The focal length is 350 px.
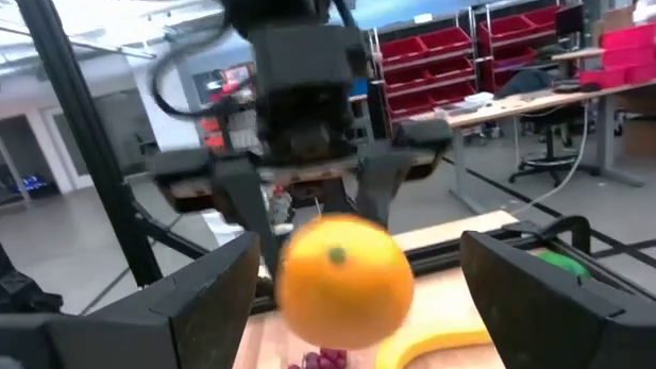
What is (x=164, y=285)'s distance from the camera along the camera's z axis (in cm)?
6.9

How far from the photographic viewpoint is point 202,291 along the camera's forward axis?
0.222ft

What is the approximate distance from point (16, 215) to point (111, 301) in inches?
137.74

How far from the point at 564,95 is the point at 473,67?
5.877 ft

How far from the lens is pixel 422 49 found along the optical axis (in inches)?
161.65

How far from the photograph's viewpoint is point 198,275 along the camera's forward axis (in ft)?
0.24

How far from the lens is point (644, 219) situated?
210.5 cm

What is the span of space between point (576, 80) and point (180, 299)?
3196 mm

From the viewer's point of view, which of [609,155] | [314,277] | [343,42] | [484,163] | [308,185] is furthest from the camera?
[484,163]

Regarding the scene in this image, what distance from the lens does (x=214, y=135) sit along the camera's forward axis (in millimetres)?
2499

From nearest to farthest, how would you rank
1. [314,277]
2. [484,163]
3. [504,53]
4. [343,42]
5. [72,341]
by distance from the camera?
1. [72,341]
2. [314,277]
3. [343,42]
4. [484,163]
5. [504,53]

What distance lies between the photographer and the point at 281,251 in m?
0.20

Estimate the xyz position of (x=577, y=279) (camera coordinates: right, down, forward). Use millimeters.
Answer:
(53, 20, 72)

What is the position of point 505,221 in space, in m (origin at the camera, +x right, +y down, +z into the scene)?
(0.384, 0.081, 0.741)

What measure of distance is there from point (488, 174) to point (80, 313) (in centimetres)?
366.5

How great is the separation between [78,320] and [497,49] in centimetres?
491.9

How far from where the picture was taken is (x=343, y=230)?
0.13 metres

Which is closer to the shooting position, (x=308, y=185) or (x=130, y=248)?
(x=308, y=185)

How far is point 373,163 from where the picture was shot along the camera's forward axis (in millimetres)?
202

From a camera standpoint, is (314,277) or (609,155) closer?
(314,277)

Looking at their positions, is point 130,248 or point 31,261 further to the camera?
point 31,261

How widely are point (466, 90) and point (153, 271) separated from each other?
4.28m

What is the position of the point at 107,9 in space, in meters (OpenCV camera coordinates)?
(-2.453, -1.954, 3.780)
